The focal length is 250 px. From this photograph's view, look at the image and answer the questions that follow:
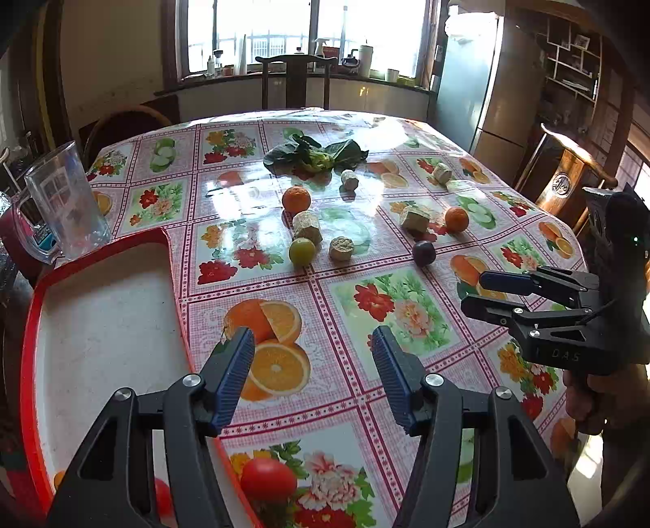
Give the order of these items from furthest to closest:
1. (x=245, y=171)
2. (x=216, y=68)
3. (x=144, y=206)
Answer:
(x=216, y=68)
(x=245, y=171)
(x=144, y=206)

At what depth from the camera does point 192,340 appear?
0.184 meters

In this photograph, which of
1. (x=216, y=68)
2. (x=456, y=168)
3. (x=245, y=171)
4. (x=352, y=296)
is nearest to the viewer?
(x=352, y=296)

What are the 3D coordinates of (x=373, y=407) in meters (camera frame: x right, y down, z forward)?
(0.044, 0.102, 0.157)

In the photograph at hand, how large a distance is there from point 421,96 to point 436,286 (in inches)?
72.51

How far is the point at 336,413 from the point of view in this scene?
0.503 ft

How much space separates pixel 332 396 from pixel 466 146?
5.374 feet

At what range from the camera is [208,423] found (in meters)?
0.060

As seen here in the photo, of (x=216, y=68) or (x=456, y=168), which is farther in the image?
(x=216, y=68)

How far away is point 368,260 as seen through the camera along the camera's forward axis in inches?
10.16

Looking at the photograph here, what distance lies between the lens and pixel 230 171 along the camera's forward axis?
14.22 inches

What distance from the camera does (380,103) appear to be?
4.660ft

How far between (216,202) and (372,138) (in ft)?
1.133

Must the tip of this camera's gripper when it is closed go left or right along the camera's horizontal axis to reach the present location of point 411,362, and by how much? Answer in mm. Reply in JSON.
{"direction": "right", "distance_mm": 38}

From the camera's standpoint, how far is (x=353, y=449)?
5.34 inches

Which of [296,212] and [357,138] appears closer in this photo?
[296,212]

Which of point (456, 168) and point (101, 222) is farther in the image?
point (456, 168)

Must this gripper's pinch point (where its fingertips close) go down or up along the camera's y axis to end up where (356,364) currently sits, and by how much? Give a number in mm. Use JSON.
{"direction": "down", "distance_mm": 40}

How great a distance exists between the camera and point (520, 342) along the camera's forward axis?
0.360 feet

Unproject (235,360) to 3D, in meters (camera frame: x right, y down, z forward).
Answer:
(-0.030, 0.036, 0.089)

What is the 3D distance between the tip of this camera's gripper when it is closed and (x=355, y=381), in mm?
72

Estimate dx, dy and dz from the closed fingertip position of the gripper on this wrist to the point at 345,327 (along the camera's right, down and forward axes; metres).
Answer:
(0.028, 0.016, 0.073)

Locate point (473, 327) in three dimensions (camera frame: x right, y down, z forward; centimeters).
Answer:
(15.9, 6.1, 20.5)

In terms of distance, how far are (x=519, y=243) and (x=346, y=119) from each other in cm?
43.9

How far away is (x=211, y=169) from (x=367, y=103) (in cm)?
151.4

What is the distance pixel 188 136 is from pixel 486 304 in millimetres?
503

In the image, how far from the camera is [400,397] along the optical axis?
2.89 inches
